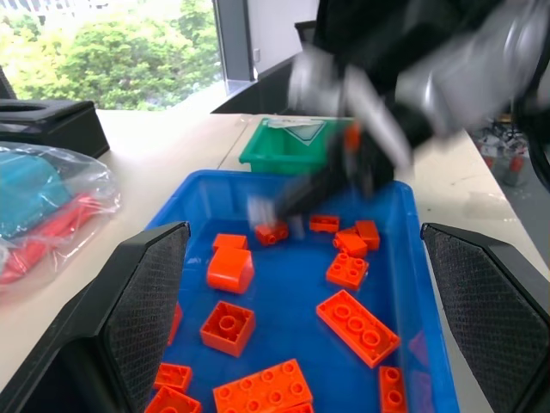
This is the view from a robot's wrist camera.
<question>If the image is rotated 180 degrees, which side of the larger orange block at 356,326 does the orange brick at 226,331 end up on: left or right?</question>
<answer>right</answer>
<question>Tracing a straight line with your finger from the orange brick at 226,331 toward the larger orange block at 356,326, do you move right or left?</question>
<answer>right</answer>
